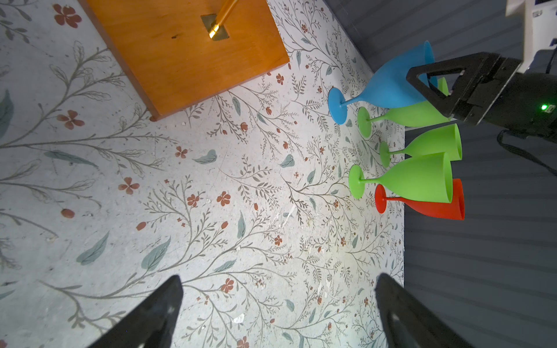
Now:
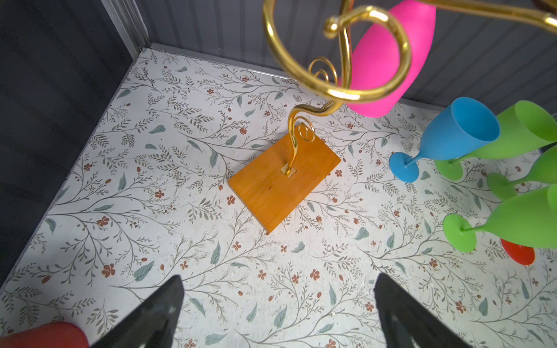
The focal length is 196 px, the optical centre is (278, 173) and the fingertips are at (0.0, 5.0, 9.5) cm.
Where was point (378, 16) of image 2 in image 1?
out of view
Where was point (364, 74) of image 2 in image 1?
out of view
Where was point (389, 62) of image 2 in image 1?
out of view
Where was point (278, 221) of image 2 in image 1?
[179, 105]
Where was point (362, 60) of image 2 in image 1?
out of view
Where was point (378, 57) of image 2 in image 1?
out of view
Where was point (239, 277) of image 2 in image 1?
[68, 182]
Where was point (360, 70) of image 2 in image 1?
out of view
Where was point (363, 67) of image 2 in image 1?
out of view
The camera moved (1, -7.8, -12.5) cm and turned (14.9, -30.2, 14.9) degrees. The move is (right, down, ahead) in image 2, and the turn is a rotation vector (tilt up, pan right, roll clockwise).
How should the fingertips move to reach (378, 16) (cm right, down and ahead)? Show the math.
In image 1: out of view, so can't triangulate
Depth by eye: about 7.2 cm
Right of the camera: about 3.7 cm
Down from the camera: about -5.5 cm
Offset = (right, down, depth) - fingertips = (3.7, -5.5, 7.2) - (0.0, 5.0, 9.5) = (3.7, -10.5, -2.3) cm
Between the fingers? no
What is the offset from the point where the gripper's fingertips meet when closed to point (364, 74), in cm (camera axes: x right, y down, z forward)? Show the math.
In image 1: out of view, so can't triangulate
Depth by eye: about 22.7 cm
Right of the camera: about 10.0 cm
Down from the camera: about -10.8 cm
Offset = (right, down, depth) - fingertips = (10.0, -10.8, 22.7) - (0.0, 5.0, 9.5) = (10.0, -15.8, 13.2) cm
Between the fingers? no
